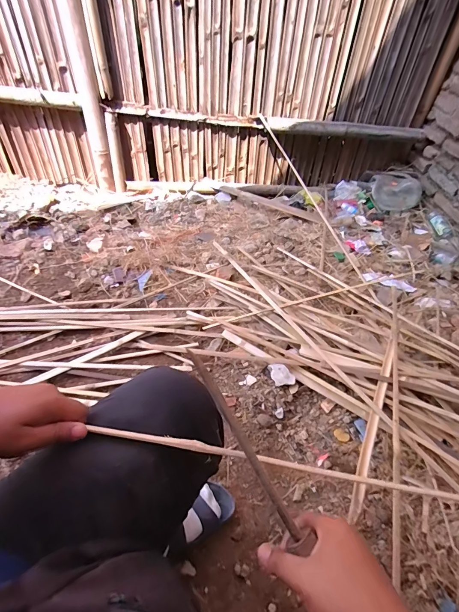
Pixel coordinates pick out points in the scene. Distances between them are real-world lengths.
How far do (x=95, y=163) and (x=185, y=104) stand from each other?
18.40 inches

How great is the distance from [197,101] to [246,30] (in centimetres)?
30.6

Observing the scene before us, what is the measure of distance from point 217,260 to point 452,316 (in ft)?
2.700

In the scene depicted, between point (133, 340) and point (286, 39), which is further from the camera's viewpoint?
point (286, 39)

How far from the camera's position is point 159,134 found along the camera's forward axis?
1.458 meters

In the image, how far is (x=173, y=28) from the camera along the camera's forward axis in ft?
4.110

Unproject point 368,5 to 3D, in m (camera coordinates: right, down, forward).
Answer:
(0.526, -1.138, 1.263)

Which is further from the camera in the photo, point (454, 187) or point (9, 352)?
point (454, 187)

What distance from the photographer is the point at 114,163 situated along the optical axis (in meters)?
1.485

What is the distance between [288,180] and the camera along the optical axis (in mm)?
1672

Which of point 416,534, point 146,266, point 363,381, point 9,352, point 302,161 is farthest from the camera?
point 302,161

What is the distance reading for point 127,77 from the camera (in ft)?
4.447

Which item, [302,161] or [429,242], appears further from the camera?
[302,161]

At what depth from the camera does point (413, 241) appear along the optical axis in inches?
56.10

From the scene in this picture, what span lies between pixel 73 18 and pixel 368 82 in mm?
1181

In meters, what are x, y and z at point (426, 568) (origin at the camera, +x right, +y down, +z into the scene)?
(0.394, 0.525, 0.667)

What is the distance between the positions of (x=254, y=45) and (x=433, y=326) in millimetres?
1243

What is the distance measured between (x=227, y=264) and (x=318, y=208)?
58.2cm

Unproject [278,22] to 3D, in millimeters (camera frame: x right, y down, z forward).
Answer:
(186, -1086, 1277)

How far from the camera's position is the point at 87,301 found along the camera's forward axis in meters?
1.143

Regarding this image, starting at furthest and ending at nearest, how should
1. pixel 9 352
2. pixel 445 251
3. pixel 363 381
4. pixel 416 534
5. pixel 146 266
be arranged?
pixel 445 251 → pixel 146 266 → pixel 9 352 → pixel 363 381 → pixel 416 534

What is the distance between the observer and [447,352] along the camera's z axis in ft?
3.242

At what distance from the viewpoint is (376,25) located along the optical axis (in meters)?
1.311
